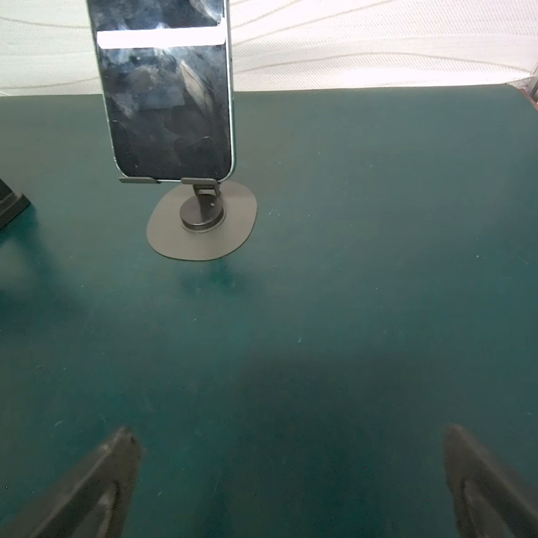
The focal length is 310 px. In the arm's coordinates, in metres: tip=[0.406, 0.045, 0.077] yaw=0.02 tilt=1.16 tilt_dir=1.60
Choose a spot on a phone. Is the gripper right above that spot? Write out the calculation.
Phone: pixel (168, 95)
Where the gripper would land: (288, 477)
Gap right in the picture: about -0.062 m
Gap up in the picture: about 0.152 m
Picture right, in the arm's axes = (cos(yaw), sin(yaw)) = (cos(0.02), sin(0.02)) = (1.000, 0.020)
Picture up, in the arm's axes = (-sin(yaw), cos(yaw)) = (-0.020, 1.000)
Move = gap right * picture right + gap up * picture up = -0.062 * (1.000, 0.020) + 0.152 * (-0.020, 1.000) = (-0.065, 0.151) m
Goal = tip + move = (0.406, 0.045) + (-0.065, 0.151) = (0.341, 0.196) m
Distance to move = sqrt((-0.065)^2 + 0.151^2) = 0.164 m
Lined up (within 0.02 m)? 0.164 >= 0.02, so no
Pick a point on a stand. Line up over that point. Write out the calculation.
Stand: pixel (216, 243)
Where the gripper would land: (288, 477)
Gap right in the picture: about -0.052 m
Gap up in the picture: about 0.139 m
Picture right, in the arm's axes = (cos(yaw), sin(yaw)) = (cos(0.02), sin(0.02)) = (1.000, 0.020)
Picture up, in the arm's axes = (-sin(yaw), cos(yaw)) = (-0.020, 1.000)
Move = gap right * picture right + gap up * picture up = -0.052 * (1.000, 0.020) + 0.139 * (-0.020, 1.000) = (-0.055, 0.138) m
Goal = tip + move = (0.406, 0.045) + (-0.055, 0.138) = (0.351, 0.183) m
Distance to move = sqrt((-0.055)^2 + 0.138^2) = 0.149 m
Lined up to begin with (within 0.02 m)? 0.149 >= 0.02, so no
